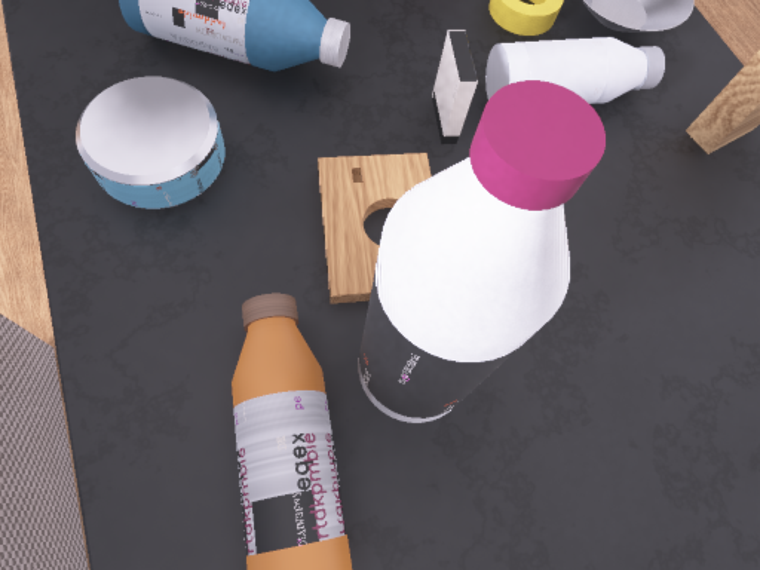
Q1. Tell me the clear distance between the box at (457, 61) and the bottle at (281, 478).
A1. About 16.5 cm

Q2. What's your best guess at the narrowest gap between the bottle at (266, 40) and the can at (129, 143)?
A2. About 4.1 cm

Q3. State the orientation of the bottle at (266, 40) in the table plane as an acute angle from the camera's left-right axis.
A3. About 16 degrees

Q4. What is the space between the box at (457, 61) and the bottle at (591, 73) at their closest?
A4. About 3.2 cm

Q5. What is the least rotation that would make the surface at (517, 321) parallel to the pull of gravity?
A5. About 26 degrees

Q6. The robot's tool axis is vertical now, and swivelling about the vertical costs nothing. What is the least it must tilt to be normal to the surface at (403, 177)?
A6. About 0 degrees

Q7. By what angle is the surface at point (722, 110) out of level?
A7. About 90 degrees

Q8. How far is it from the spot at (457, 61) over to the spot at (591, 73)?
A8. About 10.8 cm

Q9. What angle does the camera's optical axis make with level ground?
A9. About 66 degrees

